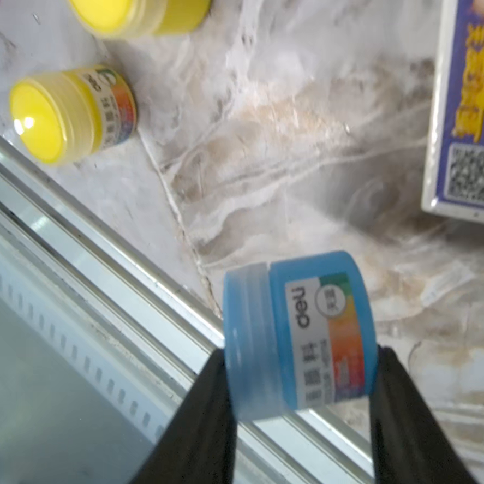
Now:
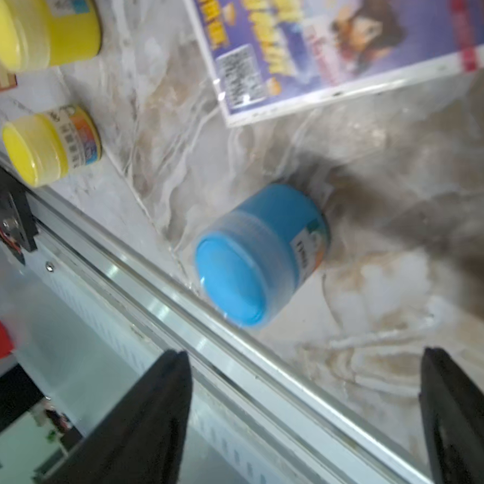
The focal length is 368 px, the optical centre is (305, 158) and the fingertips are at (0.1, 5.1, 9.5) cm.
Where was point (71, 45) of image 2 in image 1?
[176, 18]
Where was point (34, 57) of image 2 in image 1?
[142, 25]
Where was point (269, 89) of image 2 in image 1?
out of view
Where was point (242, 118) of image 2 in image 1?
[455, 210]
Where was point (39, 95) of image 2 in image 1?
[41, 33]
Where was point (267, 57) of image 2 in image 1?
out of view
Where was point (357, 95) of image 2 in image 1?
out of view
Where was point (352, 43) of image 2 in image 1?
out of view
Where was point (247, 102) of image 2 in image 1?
[471, 199]
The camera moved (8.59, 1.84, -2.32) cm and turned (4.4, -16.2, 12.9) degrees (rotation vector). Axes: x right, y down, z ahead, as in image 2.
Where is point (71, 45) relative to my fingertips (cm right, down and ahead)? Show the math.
Same point in image 1: (176, 18)
Lens distortion: small
With the camera's turn undone = (176, 18) rotated by (-4.4, 16.2, -12.9) degrees = (264, 75)
Disparity in x = 264 - 71 = 193 px
Pixels from centre = 264 - 305 = -41 px
Depth = (focal length × move right - pixels from centre × move ahead) / disparity = (368 × 8.59 - (-41) × (-2.32)) / 193 = (3161.12 - 95.12) / 193 = 3066 / 193 = 15.9 cm
Right of the camera ≈ -10.1 cm
Down from the camera ≈ -4.6 cm
Offset = (right, down, depth) - fingertips = (-10.1, -4.6, 15.9) - (0.1, 5.1, 9.5) = (-10.2, -9.7, 6.4) cm
Between the fingers? no
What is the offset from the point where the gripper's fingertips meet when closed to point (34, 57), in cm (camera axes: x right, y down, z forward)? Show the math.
Same point in image 1: (142, 25)
Lens distortion: small
With the camera's turn undone = (142, 25) rotated by (-4.4, 16.2, -12.9) degrees = (237, 90)
Disparity in x = 237 - 34 = 203 px
Pixels from centre = 237 - 305 = -68 px
Depth = (focal length × move right - pixels from centre × move ahead) / disparity = (368 × 8.59 - (-68) × (-2.32)) / 203 = (3161.12 - 157.76) / 203 = 3003.36 / 203 = 14.8 cm
Right of the camera ≈ -10.9 cm
Down from the camera ≈ -3.8 cm
Offset = (right, down, depth) - fingertips = (-10.9, -3.8, 14.8) - (0.1, 5.1, 9.5) = (-11.0, -8.9, 5.3) cm
Between the fingers? no
